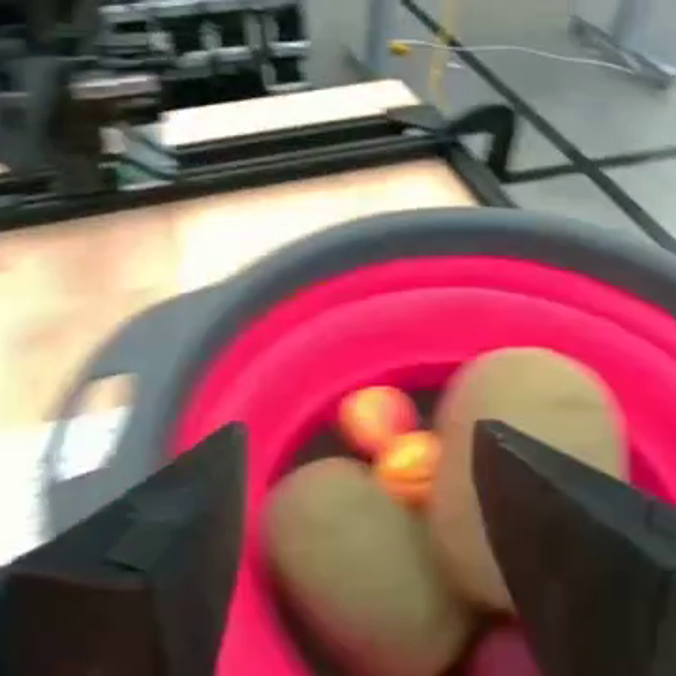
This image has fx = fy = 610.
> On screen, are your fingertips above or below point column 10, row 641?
Above.
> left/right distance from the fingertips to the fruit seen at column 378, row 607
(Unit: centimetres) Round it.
1 cm right.
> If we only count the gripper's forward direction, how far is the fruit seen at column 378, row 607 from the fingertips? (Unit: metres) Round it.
0.03 m.
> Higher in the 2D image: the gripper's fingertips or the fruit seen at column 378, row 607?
The gripper's fingertips.
